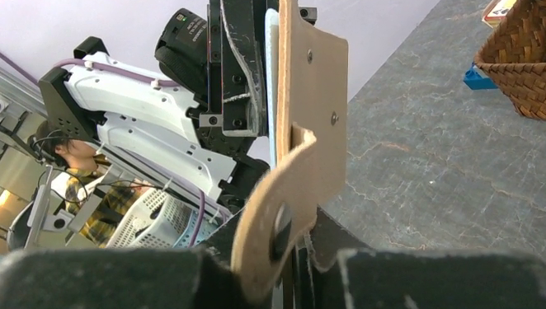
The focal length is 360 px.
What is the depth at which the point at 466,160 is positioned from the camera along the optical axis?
14.54 inches

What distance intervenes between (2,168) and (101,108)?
4817 millimetres

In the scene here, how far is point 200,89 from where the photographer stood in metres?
0.351

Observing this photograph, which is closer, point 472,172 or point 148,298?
point 148,298

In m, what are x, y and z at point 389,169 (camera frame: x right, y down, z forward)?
(0.158, 0.020, 0.475)

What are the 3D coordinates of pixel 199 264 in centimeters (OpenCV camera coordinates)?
(-0.8, 1.2, 4.0)

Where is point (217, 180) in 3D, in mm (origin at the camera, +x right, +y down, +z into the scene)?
(-79, 37, 513)

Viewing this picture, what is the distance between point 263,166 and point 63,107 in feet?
0.899

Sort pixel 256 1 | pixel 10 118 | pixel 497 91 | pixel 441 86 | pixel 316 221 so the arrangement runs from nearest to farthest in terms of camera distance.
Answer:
pixel 316 221
pixel 256 1
pixel 497 91
pixel 441 86
pixel 10 118

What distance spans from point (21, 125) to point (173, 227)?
0.394 metres

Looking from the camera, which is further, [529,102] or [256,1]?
[529,102]

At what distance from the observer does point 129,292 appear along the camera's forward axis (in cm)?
3.3

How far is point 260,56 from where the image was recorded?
8.40 inches

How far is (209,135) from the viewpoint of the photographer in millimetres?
389

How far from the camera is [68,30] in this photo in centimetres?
74.0

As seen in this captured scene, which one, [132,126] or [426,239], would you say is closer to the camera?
[426,239]

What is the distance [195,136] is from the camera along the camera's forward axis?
15.97 inches

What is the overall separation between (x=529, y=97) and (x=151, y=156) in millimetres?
459

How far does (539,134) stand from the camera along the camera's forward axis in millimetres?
312

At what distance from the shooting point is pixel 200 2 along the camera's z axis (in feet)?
2.353

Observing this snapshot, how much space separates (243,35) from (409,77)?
437mm

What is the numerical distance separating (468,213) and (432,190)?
0.194 feet

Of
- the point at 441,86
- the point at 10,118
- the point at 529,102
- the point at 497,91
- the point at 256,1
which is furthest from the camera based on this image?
the point at 10,118
